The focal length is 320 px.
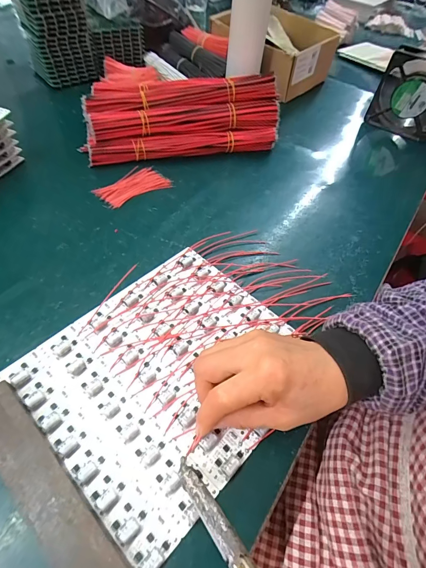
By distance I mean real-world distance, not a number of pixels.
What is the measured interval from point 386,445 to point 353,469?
4.0cm

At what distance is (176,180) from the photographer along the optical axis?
485mm

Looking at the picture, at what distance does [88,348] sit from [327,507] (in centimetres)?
27.6

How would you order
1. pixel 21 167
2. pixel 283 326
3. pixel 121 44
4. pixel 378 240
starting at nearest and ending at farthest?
pixel 283 326, pixel 378 240, pixel 21 167, pixel 121 44

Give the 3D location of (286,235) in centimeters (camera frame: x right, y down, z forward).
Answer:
(9.7, -6.3, 42.3)

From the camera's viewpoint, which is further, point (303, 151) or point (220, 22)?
point (220, 22)

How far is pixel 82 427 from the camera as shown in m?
0.267

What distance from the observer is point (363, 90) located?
2.345ft

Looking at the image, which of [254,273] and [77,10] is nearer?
[254,273]

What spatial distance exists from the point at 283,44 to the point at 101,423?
84.8cm

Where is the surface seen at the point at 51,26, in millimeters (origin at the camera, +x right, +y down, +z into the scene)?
(-292, -466, 583)

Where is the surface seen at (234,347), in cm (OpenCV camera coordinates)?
(1.7, 4.9, 25.0)

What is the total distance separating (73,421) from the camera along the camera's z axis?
10.60 inches

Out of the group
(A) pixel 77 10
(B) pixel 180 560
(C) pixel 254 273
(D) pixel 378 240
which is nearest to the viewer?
(B) pixel 180 560

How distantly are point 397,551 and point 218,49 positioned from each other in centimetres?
83.0

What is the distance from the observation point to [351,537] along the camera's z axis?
285mm

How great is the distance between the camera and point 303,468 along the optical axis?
0.341 meters

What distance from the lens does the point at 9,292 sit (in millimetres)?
343

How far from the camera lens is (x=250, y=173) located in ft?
1.684

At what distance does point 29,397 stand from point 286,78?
0.733m

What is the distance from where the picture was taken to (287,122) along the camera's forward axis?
0.593m

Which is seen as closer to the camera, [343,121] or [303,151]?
[303,151]

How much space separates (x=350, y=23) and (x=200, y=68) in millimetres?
573
